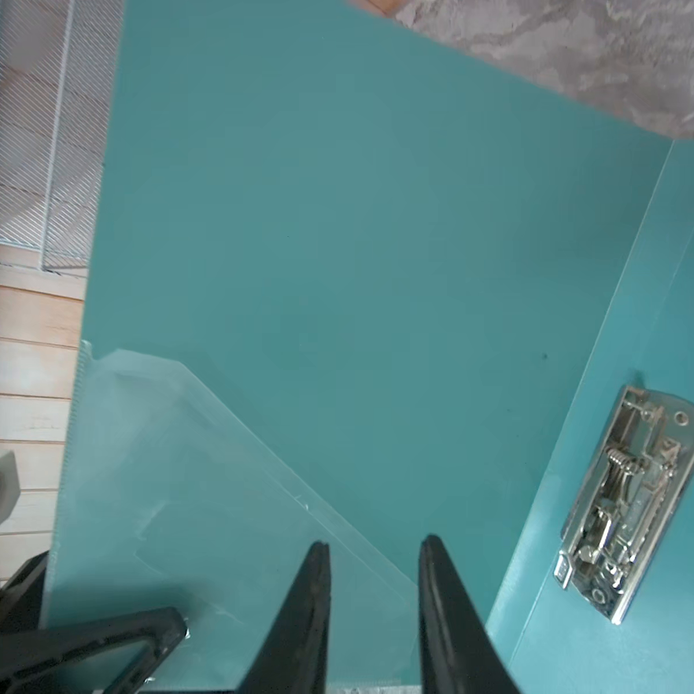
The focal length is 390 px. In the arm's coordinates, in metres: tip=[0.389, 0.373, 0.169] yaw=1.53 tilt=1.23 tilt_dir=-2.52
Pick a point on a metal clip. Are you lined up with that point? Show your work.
Metal clip: at (659, 429)
Where the gripper would land if it went straight down: (662, 534)
Error right in the image ≈ 0.009 m
Error up in the image ≈ 0.039 m
Image right, in the arm's axes = (cos(yaw), sin(yaw)) = (cos(1.53), sin(1.53)) = (0.041, 0.999)
Image up, in the arm's axes = (-sin(yaw), cos(yaw)) = (-0.999, 0.041)
Move = error right × image right + error up × image up = 0.009 × (0.041, 0.999) + 0.039 × (-0.999, 0.041) = (-0.039, 0.011) m
Goal = tip + move = (0.389, 0.373) + (-0.039, 0.011) = (0.350, 0.384) m
Length of the move = √((-0.039)² + 0.011²) = 0.041 m
Lined up (within 0.02 m)? 0.041 ≥ 0.02, so no
